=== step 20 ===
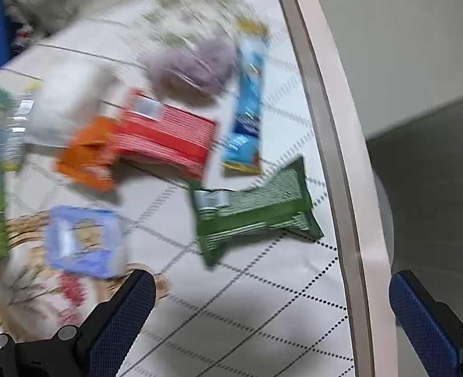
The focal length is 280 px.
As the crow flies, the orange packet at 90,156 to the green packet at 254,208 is 6.1 inches.
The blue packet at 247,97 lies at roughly 9.0 inches from the camera.
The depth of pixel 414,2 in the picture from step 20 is 38.9 inches.
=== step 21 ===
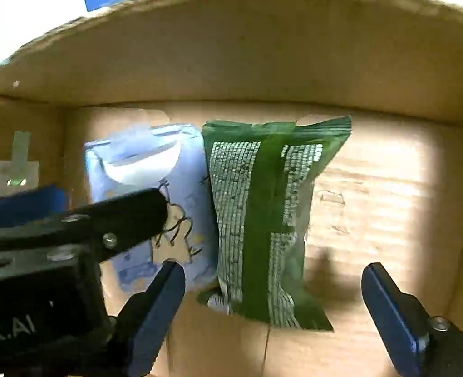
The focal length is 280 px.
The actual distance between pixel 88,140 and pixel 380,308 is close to 9.7 inches.
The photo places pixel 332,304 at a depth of 6.9 inches.
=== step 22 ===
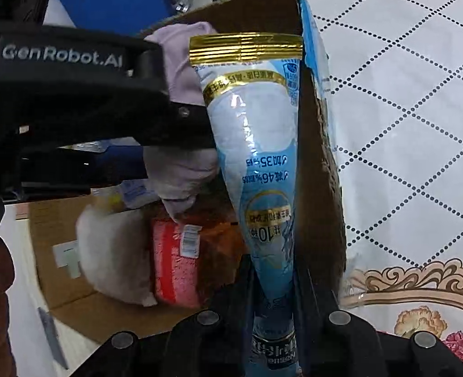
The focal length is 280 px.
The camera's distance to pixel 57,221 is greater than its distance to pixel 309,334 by 9.4 inches.
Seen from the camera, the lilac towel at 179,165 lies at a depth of 5.4 inches.
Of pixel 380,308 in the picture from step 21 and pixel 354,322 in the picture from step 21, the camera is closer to pixel 380,308 in the picture from step 21.
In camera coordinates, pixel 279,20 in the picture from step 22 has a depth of 6.2 inches.
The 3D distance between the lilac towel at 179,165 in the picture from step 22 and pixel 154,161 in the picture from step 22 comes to 0.6 inches.
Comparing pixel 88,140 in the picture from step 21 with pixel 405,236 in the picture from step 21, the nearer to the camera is pixel 405,236 in the picture from step 21.
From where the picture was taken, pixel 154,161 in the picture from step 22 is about 5.5 inches away.
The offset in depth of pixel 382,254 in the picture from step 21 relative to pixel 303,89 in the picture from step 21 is 1.0 inches.
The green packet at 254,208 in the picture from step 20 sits 8.3 inches from the camera.
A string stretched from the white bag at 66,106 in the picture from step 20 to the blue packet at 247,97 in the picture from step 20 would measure 8.0 inches.
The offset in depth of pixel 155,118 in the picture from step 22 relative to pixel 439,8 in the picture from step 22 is -2.8 inches.
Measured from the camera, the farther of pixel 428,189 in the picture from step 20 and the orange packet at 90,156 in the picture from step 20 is pixel 428,189 in the picture from step 20.
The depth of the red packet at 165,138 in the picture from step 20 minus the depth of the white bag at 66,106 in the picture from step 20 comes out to -1.5 inches.
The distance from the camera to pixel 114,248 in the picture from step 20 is 8.8 inches.
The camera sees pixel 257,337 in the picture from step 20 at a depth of 7.6 inches.
